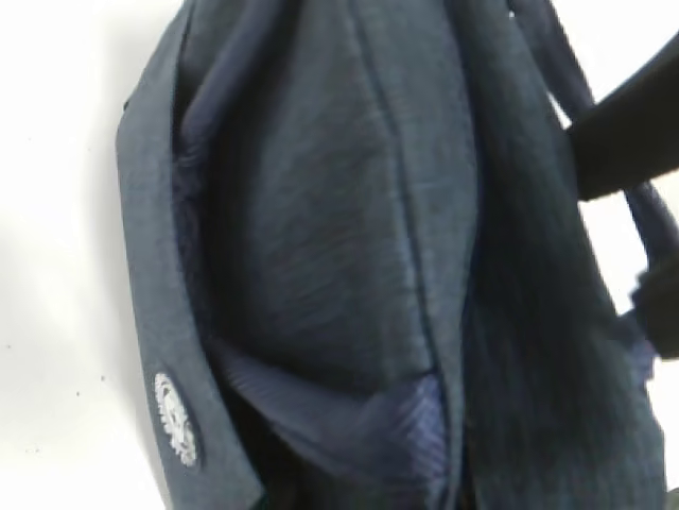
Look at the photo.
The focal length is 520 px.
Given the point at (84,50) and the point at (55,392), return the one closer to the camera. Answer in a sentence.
The point at (55,392) is nearer the lens.

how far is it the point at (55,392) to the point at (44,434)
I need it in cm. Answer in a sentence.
I get 1.9 cm.

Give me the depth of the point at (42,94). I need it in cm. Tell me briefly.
Estimated at 27.9 cm.

